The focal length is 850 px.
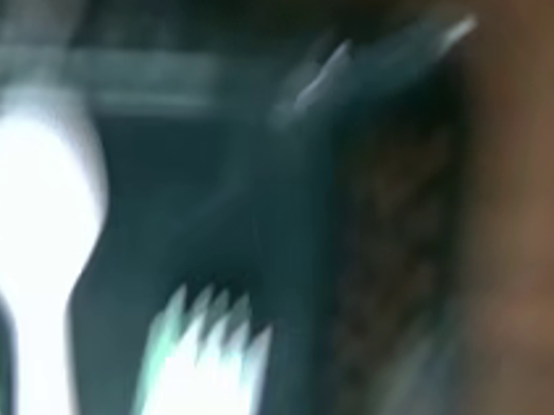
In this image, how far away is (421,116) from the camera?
226 millimetres

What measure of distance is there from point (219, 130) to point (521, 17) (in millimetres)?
81

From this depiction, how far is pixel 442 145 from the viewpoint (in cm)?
22.8

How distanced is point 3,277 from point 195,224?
0.172 ft

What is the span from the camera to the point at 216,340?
225mm

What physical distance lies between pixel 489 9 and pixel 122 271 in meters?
0.11

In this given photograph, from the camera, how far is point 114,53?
214mm

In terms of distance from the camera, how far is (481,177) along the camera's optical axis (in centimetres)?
23.1

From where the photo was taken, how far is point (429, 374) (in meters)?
0.24

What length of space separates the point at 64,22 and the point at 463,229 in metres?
0.12

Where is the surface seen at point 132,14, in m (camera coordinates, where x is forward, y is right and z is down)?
(0.213, -0.037, -0.049)

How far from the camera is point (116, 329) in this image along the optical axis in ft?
0.73

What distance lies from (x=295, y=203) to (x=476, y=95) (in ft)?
0.18

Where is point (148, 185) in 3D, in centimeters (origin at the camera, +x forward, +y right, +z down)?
(21.7, -3.4, -0.6)

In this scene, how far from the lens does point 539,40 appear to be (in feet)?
0.75

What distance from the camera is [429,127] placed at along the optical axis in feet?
0.74

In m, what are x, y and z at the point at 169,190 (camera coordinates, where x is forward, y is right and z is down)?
(0.218, -0.028, -0.004)

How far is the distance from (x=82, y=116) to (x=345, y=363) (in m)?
0.10
